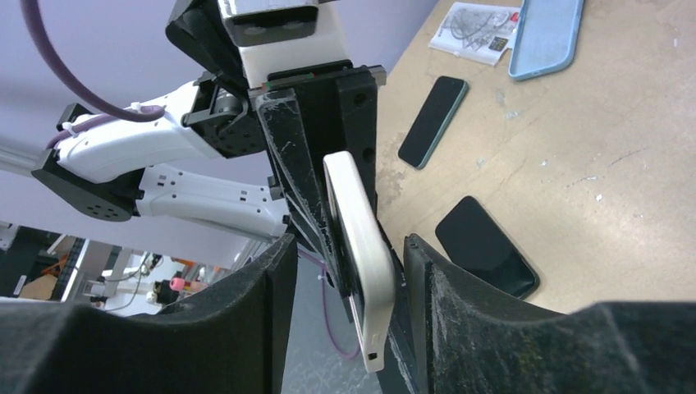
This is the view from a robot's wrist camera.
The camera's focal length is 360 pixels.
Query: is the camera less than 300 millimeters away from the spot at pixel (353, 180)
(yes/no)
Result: Yes
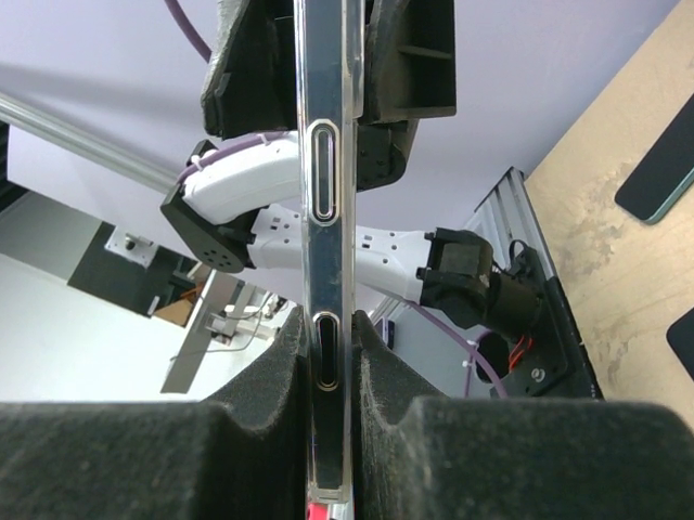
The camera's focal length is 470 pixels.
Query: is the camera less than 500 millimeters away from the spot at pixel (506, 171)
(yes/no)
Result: No
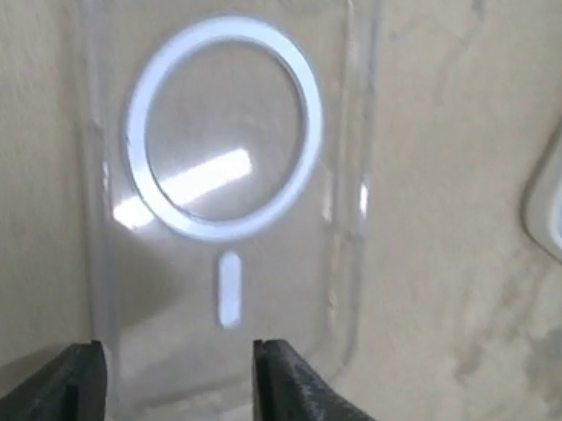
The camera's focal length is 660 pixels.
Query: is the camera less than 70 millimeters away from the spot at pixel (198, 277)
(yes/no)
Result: No
